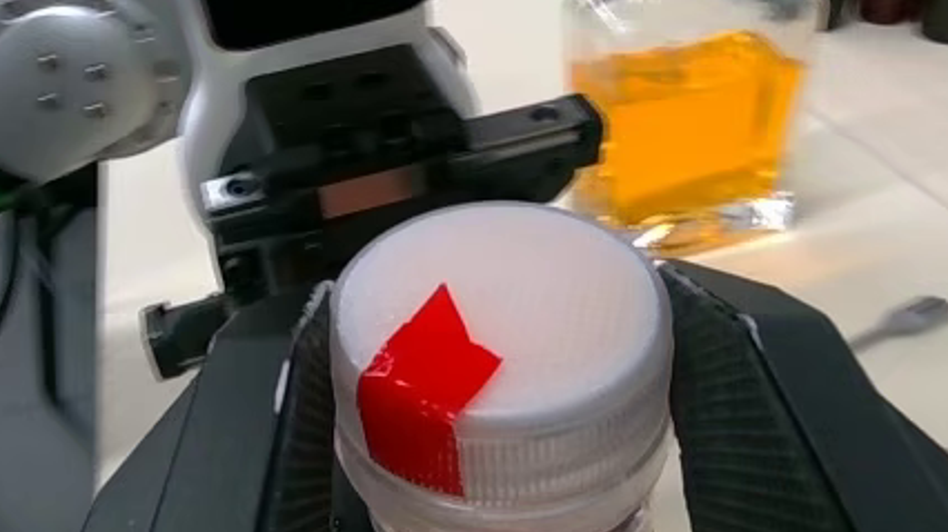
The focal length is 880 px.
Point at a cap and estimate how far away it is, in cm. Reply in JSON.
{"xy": [504, 341], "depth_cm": 8.5}
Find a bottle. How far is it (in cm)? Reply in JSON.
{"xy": [686, 52], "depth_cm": 34.9}
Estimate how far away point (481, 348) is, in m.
0.084
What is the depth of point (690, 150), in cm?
36.6
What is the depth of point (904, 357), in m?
0.338
